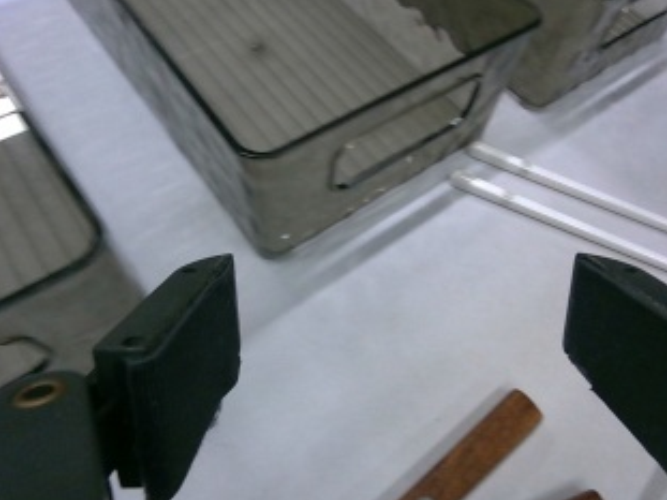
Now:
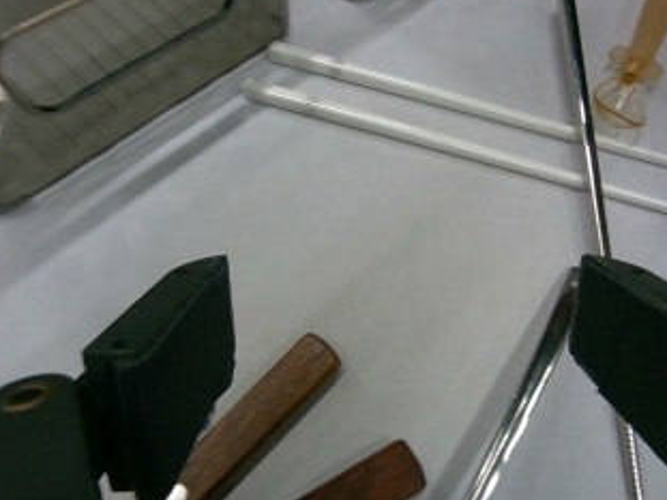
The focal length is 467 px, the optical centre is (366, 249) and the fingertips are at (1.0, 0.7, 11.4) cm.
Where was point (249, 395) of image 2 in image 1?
[474, 433]
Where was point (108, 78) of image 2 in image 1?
[381, 167]
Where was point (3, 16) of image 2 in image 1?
[356, 132]
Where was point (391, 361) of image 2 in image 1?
[578, 421]
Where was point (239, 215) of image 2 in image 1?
[451, 283]
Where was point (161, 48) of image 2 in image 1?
[414, 146]
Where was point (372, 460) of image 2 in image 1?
out of view
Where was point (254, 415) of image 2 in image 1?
[480, 450]
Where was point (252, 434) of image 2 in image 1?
[478, 466]
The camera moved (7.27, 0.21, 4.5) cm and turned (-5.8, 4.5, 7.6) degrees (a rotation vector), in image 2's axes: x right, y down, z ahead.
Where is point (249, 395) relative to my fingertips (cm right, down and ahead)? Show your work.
In image 1: (474, 433)
Lens distortion: small
With the camera's turn undone = (474, 433) rotated by (5.8, -4.5, -7.6) degrees = (452, 365)
Shift in x = 452 - 249 = 203 px
Pixels from centre = 452 - 366 = 86 px
Depth = (focal length * move right - pixels from centre * move ahead) / shift = (467 * 7.27 - 86 * 4.5) / 203 = (3395.09 - 387) / 203 = 3008.09 / 203 = 14.8 cm
Right of the camera = (x - centre x) * depth / focal length = (249 - 366) * 14.8 / 467 = -3.7 cm
Down from the camera = (y - centre y) * depth / focal length = (395 - 249) * 14.8 / 467 = 4.6 cm
Offset = (right, down, depth) - fingertips = (-3.7, 4.6, 14.8) - (1.0, 0.7, 11.4) = (-4.7, 3.9, 3.4) cm
Would the fingertips close on that exact spot? no
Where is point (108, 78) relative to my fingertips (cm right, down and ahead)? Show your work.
In image 1: (381, 167)
Lens distortion: small
With the camera's turn undone = (381, 167) rotated by (5.8, -4.5, -7.6) degrees = (330, 118)
Shift in x = 330 - 108 = 222 px
Pixels from centre = 330 - 366 = -36 px
Depth = (focal length * move right - pixels from centre * move ahead) / shift = (467 * 7.27 - (-36) * 4.5) / 222 = (3395.09 - (-162)) / 222 = 3557.09 / 222 = 16.0 cm
Right of the camera = (x - centre x) * depth / focal length = (108 - 366) * 16.0 / 467 = -8.8 cm
Down from the camera = (y - centre y) * depth / focal length = (78 - 249) * 16.0 / 467 = -5.9 cm
Offset = (right, down, depth) - fingertips = (-8.8, -5.9, 16.0) - (1.0, 0.7, 11.4) = (-9.8, -6.6, 4.6) cm
Would the fingertips close on that exact spot? no
